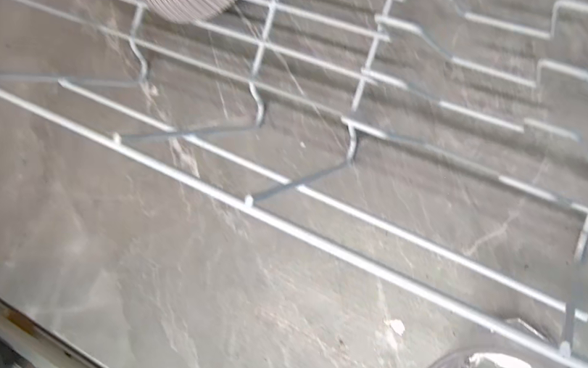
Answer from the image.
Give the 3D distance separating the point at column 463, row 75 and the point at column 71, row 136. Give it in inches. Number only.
12.8
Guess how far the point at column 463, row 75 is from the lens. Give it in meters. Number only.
0.289
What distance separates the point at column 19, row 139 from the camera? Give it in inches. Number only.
18.7
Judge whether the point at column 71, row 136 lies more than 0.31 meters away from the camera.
Yes.
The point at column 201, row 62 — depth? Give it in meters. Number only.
0.385
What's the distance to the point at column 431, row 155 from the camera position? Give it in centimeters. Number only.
30.0
